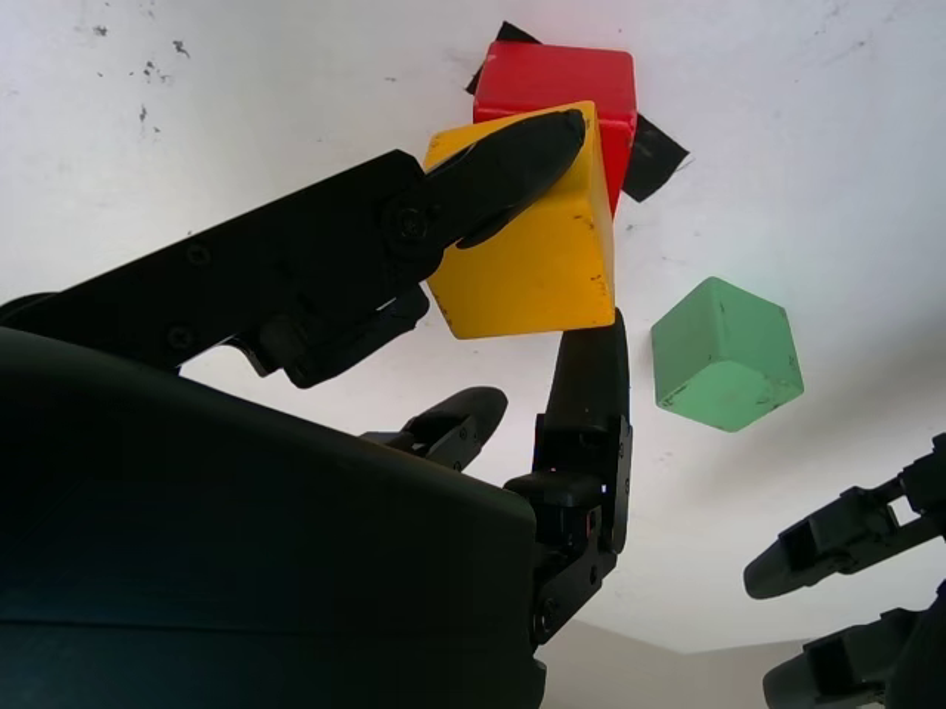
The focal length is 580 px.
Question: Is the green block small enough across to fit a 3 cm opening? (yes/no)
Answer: no

